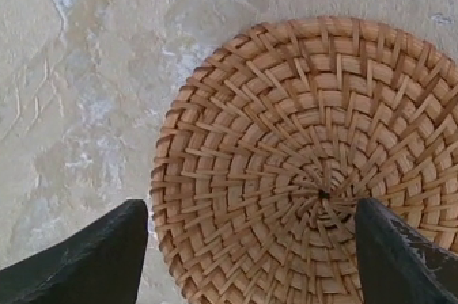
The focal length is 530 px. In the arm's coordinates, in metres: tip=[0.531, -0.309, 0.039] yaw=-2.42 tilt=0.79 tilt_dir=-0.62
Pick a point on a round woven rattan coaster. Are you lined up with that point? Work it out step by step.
Round woven rattan coaster: pixel (335, 192)
Going straight down, the gripper lands at: (257, 205)
Offset right in the picture ~ 0.022 m
Offset up in the picture ~ 0.005 m
Picture right, in the arm's axes = (cos(yaw), sin(yaw)) = (cos(-2.42), sin(-2.42)) = (-0.751, -0.661)
Picture up, in the arm's axes = (-sin(yaw), cos(yaw)) = (0.661, -0.751)
Move = offset right * picture right + offset up * picture up = 0.022 * (-0.751, -0.661) + 0.005 * (0.661, -0.751) = (-0.013, -0.018) m
New position = tip + move = (0.531, -0.309) + (-0.013, -0.018) = (0.518, -0.327) m
Distance to move = sqrt((-0.013)**2 + (-0.018)**2) = 0.022 m
Lined up (within 0.02 m)? 0.022 >= 0.02, so no
